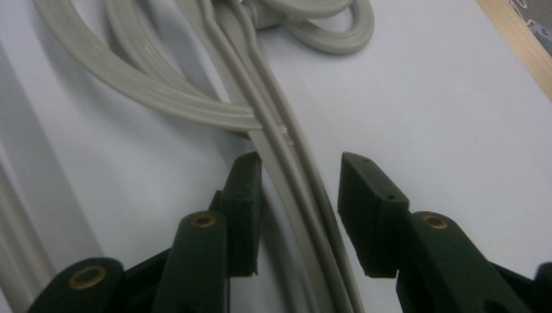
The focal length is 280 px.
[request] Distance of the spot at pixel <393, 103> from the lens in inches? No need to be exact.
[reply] 6 inches
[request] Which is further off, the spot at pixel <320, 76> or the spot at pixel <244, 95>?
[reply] the spot at pixel <320, 76>
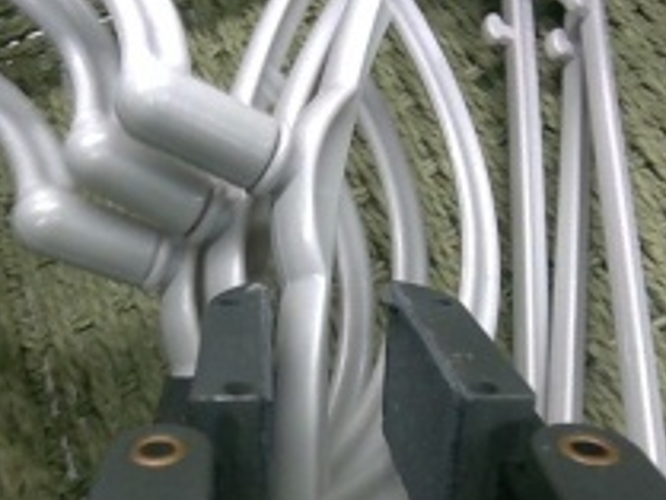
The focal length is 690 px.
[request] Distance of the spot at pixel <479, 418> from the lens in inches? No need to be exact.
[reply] 3 inches
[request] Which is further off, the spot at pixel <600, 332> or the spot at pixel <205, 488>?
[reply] the spot at pixel <600, 332>
